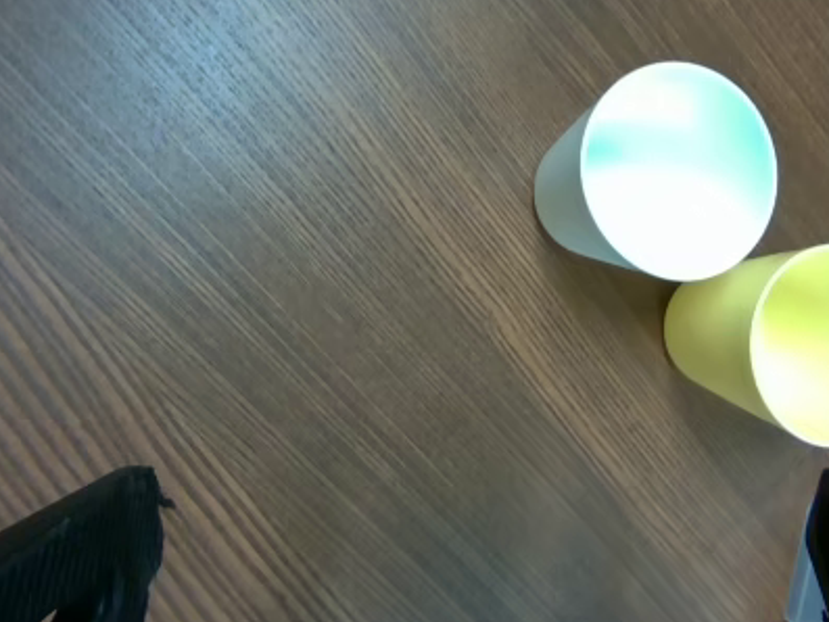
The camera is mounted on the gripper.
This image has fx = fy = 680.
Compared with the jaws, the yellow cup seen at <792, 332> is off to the right.
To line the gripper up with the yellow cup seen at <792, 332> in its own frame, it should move 13.9 cm to the right and 9.4 cm down.
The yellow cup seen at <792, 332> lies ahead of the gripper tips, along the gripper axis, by 19.4 cm.
